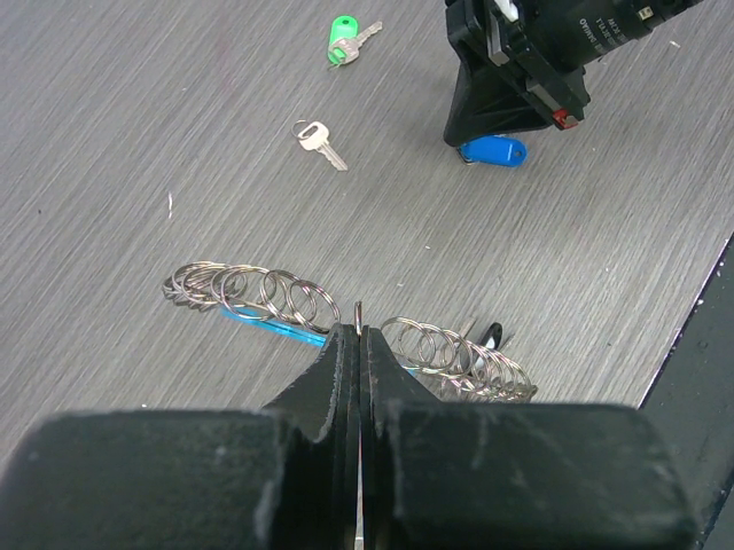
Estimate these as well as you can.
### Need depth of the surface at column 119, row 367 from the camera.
Roughly 13.3in.

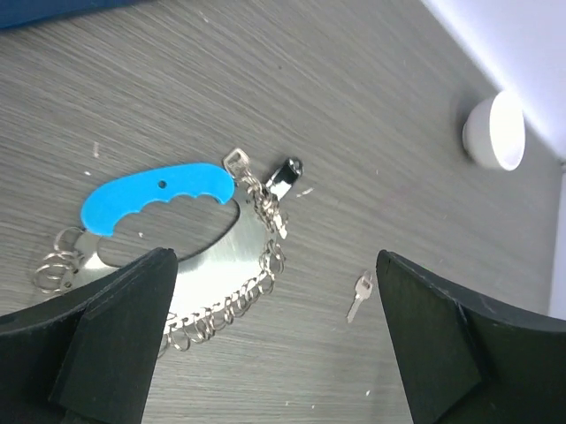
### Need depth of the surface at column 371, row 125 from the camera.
Roughly 15.9in.

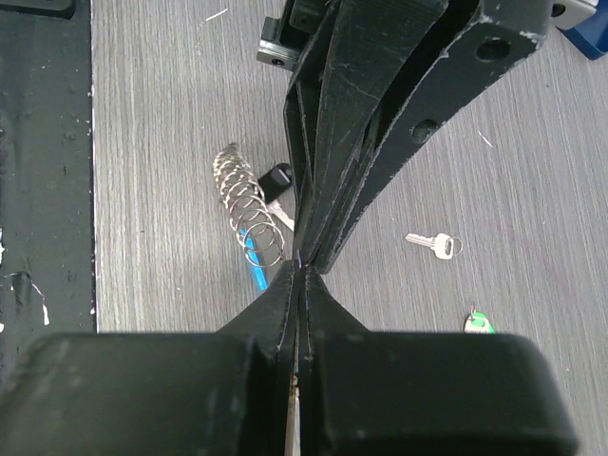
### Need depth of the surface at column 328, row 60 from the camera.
Roughly 4.2in.

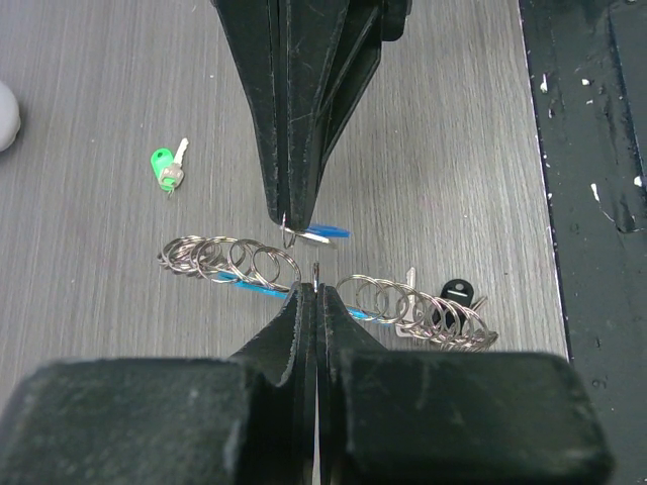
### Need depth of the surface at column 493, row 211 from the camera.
Roughly 11.7in.

